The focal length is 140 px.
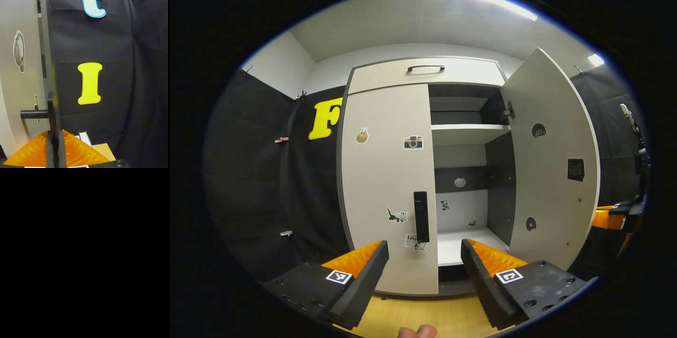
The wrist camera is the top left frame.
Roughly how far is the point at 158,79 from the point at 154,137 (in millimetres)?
216

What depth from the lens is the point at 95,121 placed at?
46.7 centimetres

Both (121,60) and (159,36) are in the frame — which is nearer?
(159,36)

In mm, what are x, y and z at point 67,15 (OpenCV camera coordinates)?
(-39, -232, 344)

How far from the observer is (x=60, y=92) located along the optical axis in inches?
15.87

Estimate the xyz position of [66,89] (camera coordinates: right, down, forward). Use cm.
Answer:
(-5.2, 1.9, 40.6)

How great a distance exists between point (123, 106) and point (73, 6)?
42.9 centimetres

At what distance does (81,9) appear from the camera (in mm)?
353

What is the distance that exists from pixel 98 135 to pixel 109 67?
29.4cm

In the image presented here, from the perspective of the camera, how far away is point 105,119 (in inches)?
18.74

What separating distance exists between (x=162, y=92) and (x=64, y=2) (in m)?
0.428

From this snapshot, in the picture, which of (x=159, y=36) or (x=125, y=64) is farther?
(x=125, y=64)

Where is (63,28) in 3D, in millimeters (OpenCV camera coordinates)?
(-53, -182, 352)

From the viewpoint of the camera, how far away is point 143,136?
423 mm

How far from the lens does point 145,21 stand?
0.356 metres

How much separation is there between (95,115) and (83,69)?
0.190 m

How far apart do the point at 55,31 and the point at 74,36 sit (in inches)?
2.37

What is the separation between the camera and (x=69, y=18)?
1.143 feet

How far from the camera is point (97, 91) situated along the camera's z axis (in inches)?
17.23

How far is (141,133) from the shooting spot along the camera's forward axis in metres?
0.435
